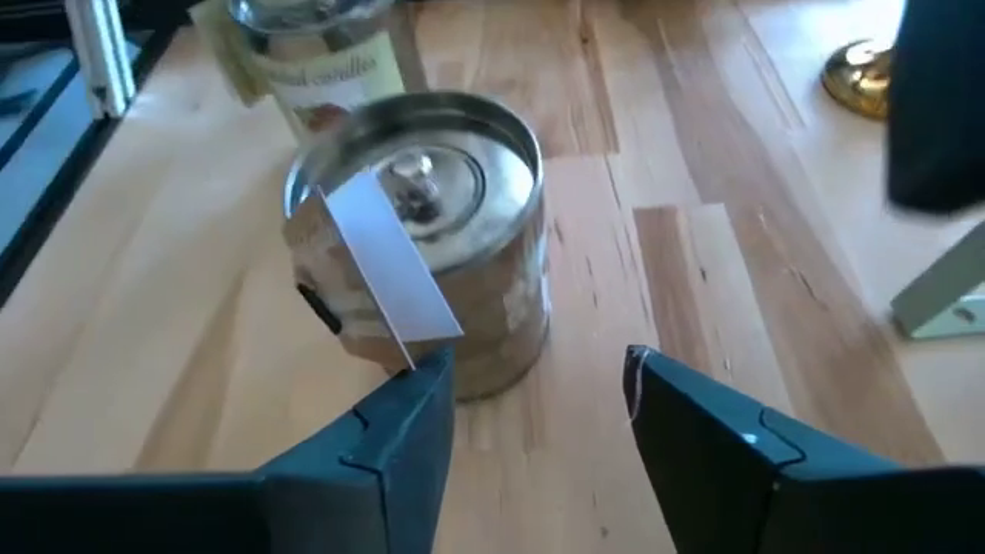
1. Which direction and how far sideways to align the fingertips with the tin @ (447, 146)?
The lateral offset of the tin @ (447, 146) from the gripper fingertips is 2.8 centimetres left.
2. What left-right and up-down translation of the end effector aligns it with the brass holder @ (856, 68), leaving depth alone?
For the TCP to aim directly at the brass holder @ (856, 68), the required in-plane correction is 18.4 centimetres right and 6.7 centimetres up.
3. What's the forward offset of the tin @ (447, 146) from the fingertips along the tool axis?
Only counting the approach direction, the tin @ (447, 146) is forward of the fingertip plane by 6.3 centimetres.
4. Report the distance the brass holder @ (856, 68) lies ahead of the fingertips along the gripper's heading.
Projected onto the approach axis, the distance from the fingertips to the brass holder @ (856, 68) comes to 19.9 centimetres.
5. Q: Based on the wrist camera image, which vertical direction must the end effector shift to point directly at the tin @ (447, 146)?
In the wrist camera frame, the gripper points at the tin @ (447, 146) by going up.
